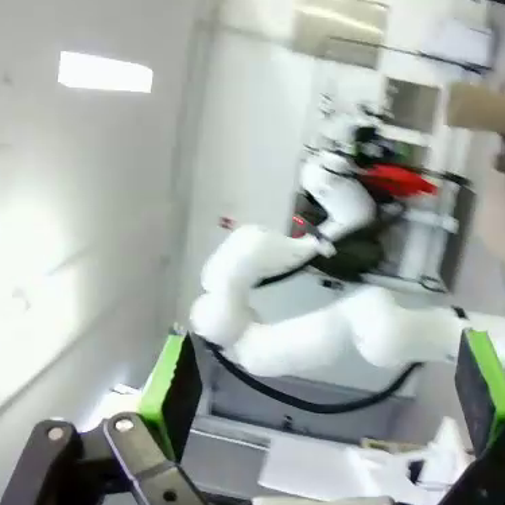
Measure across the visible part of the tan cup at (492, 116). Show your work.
Physical size ≈ 7.0 cm
Edges: (490, 131), (496, 92)
Apparent size = √((496 - 490)² + (131 - 92)²) = 39 px
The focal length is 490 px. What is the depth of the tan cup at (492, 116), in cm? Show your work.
Depth = focal length · physical size / apparent size = 490 · 7.0 / 39 = 87.9 cm
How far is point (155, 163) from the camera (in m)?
3.538
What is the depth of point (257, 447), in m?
4.166
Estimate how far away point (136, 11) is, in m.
2.704
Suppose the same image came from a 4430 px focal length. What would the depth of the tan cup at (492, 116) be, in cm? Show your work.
Depth = focal length · physical size / apparent size = 4430 · 7.0 / 39 = 795.1 cm
